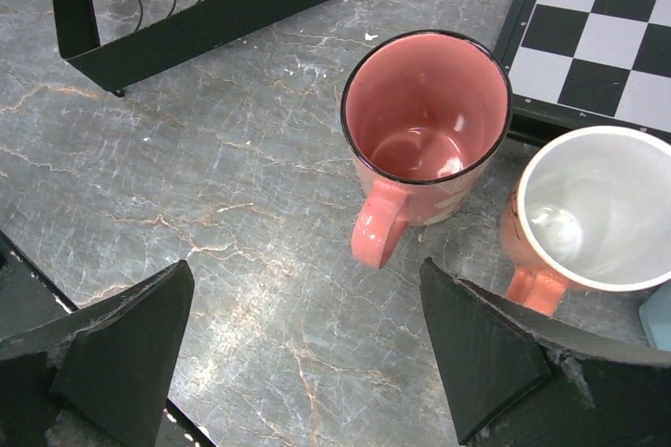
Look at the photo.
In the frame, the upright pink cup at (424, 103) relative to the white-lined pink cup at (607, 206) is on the left.
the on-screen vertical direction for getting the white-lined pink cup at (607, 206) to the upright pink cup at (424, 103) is up
